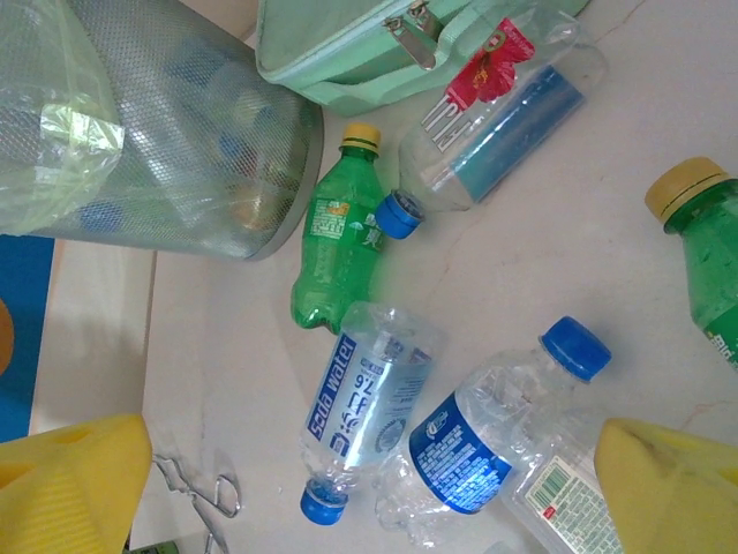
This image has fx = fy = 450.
Question: In standard pixel coordinates, does the yellow cap at pixel (687, 179) have a larger x-coordinate than the green bottle at pixel (341, 237)?
A: no
B: yes
Answer: B

Question: Which border of the image, right or left, is nearer to the yellow cap at pixel (687, 179)?
A: right
B: left
Answer: A

